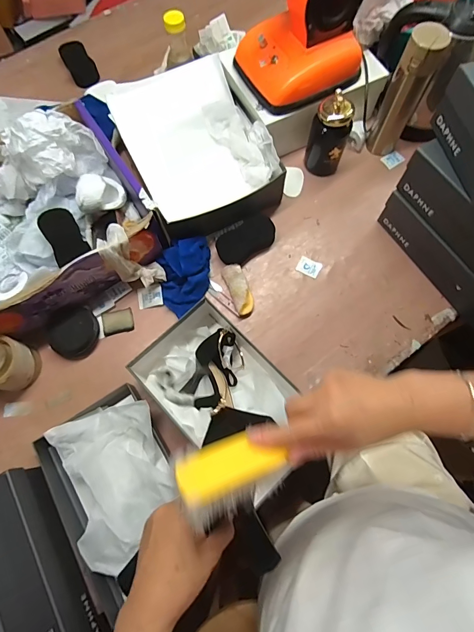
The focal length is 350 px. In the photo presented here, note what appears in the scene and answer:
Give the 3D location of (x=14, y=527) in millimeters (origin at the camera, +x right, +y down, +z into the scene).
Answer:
(-300, 286, 473)

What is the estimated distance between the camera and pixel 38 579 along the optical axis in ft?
1.516

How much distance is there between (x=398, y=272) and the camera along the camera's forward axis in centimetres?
71.4

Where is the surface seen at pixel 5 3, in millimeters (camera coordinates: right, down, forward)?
(-1205, -1629, 1822)

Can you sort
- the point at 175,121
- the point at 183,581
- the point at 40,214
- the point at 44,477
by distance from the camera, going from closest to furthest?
the point at 183,581 < the point at 44,477 < the point at 40,214 < the point at 175,121

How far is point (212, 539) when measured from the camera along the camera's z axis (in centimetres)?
33.3

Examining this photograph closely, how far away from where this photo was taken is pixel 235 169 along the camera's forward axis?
72.7 centimetres

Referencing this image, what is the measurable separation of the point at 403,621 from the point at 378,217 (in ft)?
2.230

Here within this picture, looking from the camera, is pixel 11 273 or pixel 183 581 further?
pixel 11 273

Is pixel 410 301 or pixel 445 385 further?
pixel 410 301

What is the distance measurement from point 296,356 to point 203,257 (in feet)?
0.860

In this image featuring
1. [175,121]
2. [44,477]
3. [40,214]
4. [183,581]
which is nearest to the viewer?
[183,581]

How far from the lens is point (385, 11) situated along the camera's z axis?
2.257ft

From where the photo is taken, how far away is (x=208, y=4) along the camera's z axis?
961 millimetres

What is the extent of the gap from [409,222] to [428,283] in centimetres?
12.9

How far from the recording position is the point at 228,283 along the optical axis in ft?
2.290

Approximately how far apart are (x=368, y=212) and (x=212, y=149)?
362 millimetres

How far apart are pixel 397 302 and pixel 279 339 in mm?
249

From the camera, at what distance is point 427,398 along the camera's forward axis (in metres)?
0.313

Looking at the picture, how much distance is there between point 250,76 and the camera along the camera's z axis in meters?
0.695

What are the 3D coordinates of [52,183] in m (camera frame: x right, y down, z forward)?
(-0.335, -0.240, 0.635)

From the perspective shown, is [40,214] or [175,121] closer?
[40,214]

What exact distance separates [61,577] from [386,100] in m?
1.000
